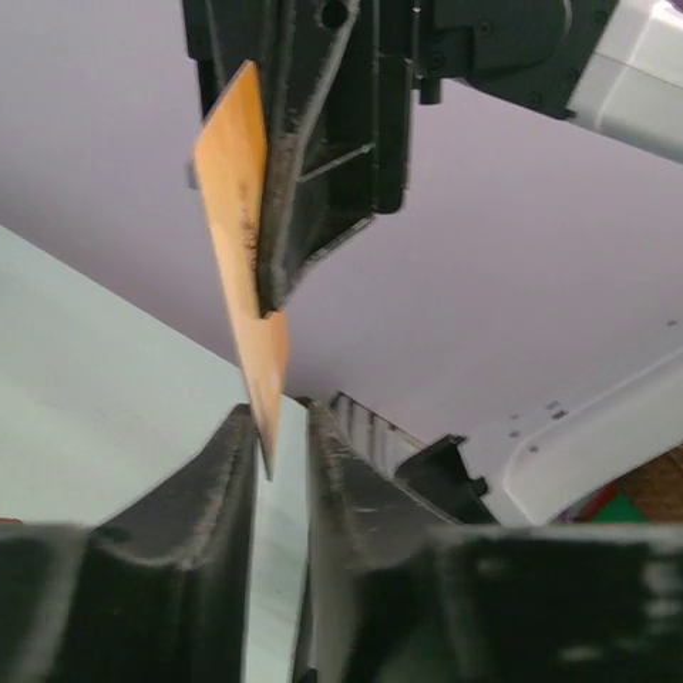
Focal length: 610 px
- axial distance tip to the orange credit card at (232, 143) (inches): 1.1
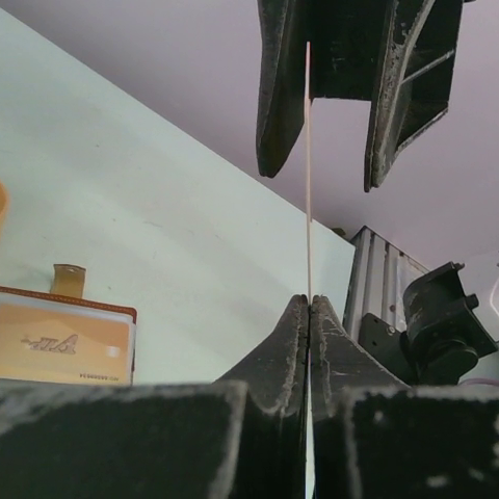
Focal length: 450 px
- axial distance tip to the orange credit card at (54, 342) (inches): 2.4
